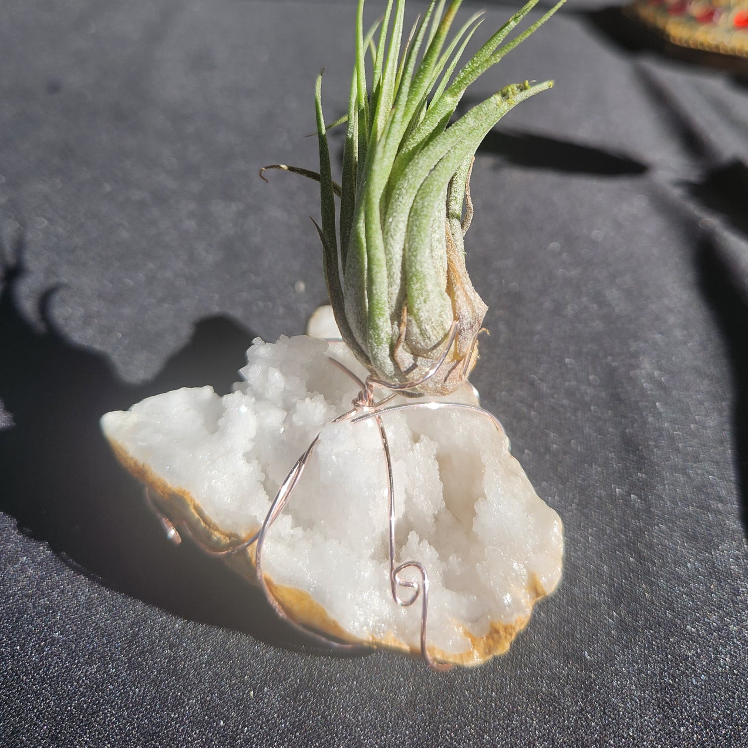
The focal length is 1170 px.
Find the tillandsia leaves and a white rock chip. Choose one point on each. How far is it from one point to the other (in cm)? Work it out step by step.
Tillandsia leaves: pixel (414, 179), depth ~ 18.9 cm
White rock chip: pixel (349, 499), depth ~ 19.8 cm
Gap across the image ~ 5.5 cm
Depth gap = 19.8 - 18.9 = 0.9 cm
Straight-line distance = sqrt(gap across the image**2 + depth gap**2) = sqrt(5.5**2 + 0.9**2) = 5.6 cm
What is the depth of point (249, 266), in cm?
28.5
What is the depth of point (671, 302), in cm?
28.3
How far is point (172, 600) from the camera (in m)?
0.209
